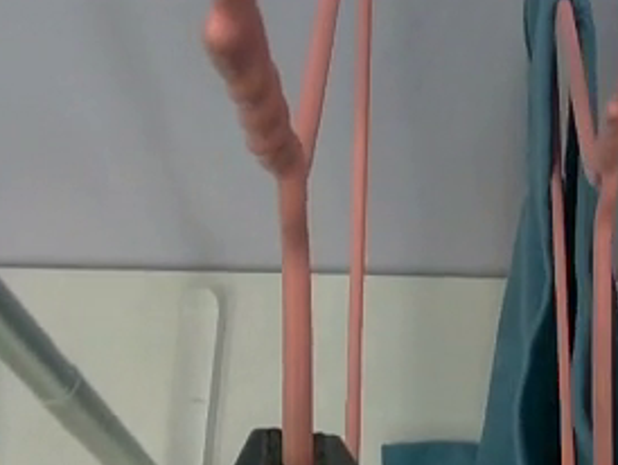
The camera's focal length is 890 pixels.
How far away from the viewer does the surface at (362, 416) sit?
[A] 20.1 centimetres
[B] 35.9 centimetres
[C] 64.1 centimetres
[C]
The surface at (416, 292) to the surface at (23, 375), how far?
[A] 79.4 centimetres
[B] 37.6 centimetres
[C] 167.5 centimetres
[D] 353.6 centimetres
[B]
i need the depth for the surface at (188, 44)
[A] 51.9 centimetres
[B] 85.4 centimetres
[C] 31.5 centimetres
[A]
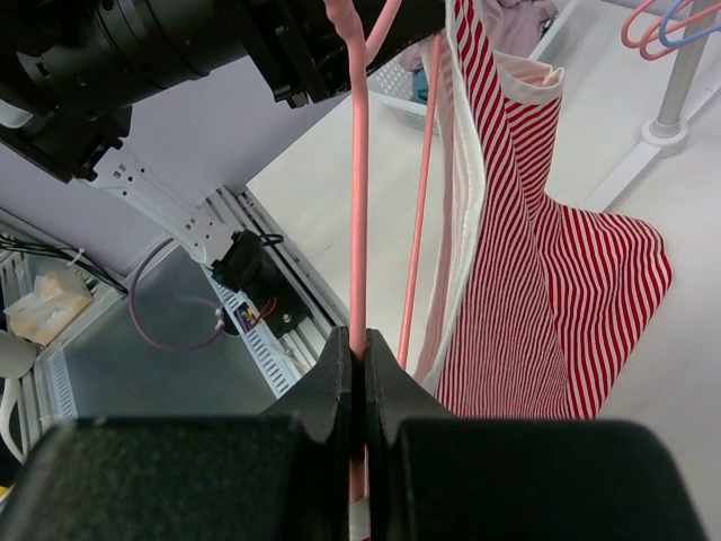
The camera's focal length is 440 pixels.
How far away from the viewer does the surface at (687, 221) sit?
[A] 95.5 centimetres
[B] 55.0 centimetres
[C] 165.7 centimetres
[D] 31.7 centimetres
[B]
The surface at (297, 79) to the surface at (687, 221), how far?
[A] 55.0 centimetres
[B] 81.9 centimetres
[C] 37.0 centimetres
[A]
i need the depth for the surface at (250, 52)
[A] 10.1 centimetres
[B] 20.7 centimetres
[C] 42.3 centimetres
[B]
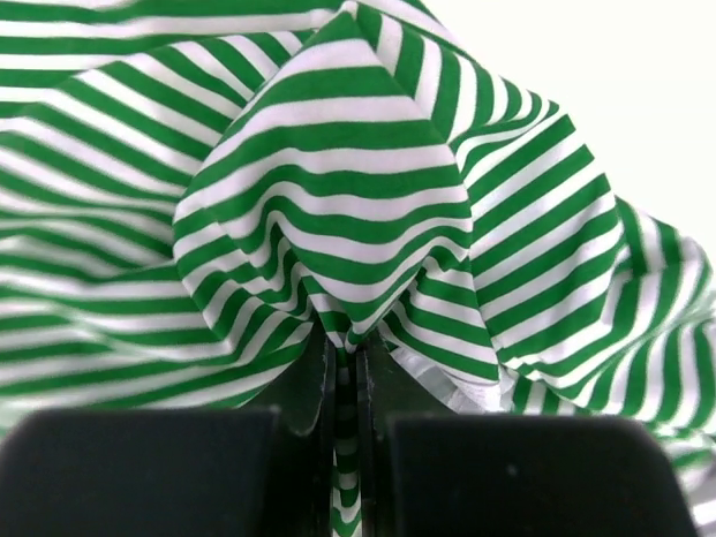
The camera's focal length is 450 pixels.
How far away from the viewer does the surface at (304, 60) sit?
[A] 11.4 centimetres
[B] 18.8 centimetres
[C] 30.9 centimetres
[A]
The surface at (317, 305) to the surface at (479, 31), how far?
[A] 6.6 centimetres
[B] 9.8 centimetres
[B]
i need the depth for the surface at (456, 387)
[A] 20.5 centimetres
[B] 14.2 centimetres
[B]
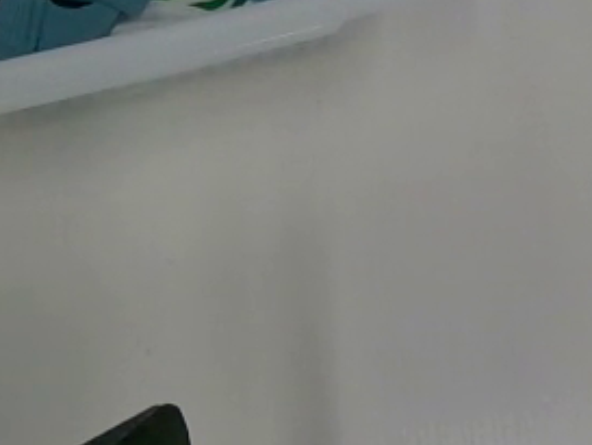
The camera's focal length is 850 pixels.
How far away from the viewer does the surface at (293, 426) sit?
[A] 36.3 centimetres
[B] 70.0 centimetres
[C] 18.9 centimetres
[A]
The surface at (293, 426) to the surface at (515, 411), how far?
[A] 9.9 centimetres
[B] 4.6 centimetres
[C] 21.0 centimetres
[A]
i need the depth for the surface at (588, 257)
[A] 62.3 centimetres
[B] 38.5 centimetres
[B]
